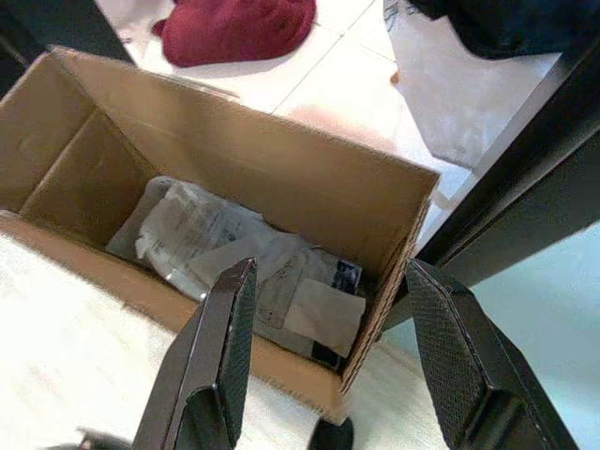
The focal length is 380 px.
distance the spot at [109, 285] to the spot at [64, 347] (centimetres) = 49.2
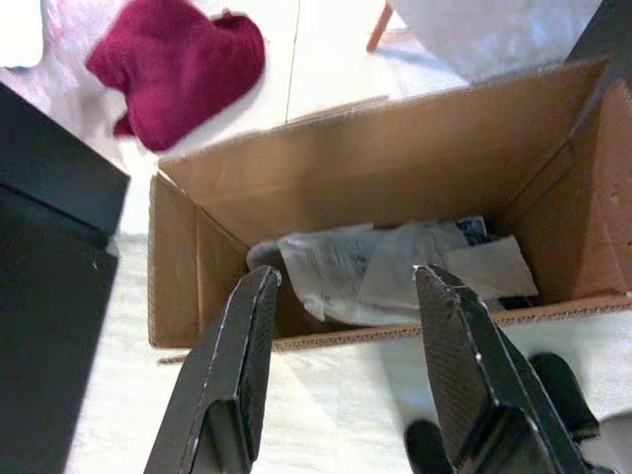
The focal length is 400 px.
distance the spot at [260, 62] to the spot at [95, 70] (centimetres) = 33.3
